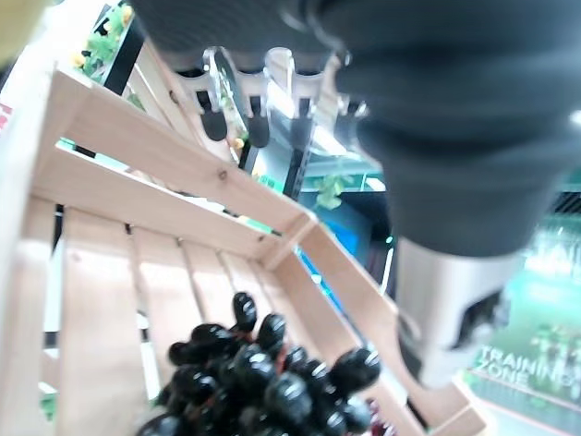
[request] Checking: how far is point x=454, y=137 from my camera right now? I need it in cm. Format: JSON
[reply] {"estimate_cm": 5.5}
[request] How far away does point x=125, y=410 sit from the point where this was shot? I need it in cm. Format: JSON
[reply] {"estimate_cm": 12.7}
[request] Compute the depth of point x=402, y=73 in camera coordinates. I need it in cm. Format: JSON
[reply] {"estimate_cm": 5.3}
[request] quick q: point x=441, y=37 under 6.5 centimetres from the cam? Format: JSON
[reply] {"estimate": true}
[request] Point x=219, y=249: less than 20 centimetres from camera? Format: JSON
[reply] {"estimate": false}
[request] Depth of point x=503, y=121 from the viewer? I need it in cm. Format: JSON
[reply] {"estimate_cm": 4.9}
